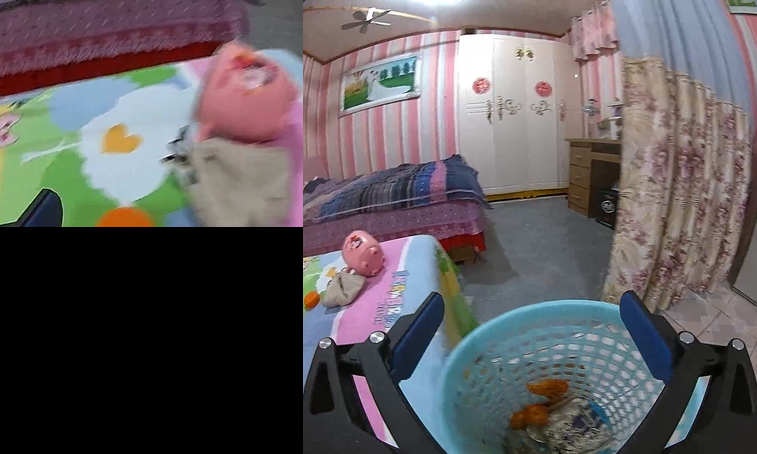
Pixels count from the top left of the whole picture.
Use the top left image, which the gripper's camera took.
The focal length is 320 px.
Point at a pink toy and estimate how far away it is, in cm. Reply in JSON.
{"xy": [244, 100], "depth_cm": 23.8}
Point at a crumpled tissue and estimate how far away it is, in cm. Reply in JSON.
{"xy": [242, 193], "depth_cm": 20.9}
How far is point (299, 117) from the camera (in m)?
0.296
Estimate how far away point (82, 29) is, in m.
0.914
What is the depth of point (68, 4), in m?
0.863
